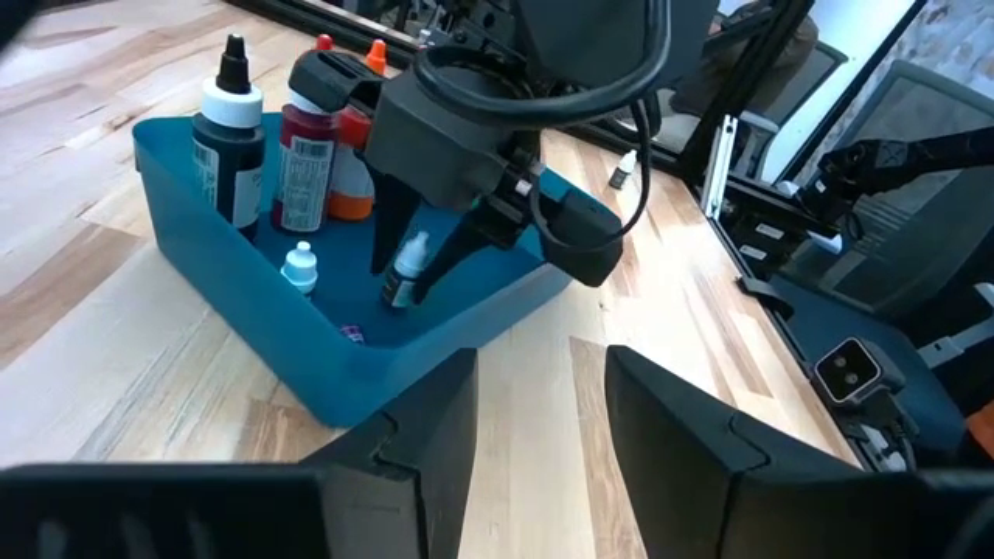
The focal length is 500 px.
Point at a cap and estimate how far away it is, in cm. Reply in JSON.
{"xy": [305, 272], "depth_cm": 25.3}
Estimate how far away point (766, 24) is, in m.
0.65
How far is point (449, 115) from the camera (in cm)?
19.5
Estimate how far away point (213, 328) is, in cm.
25.4
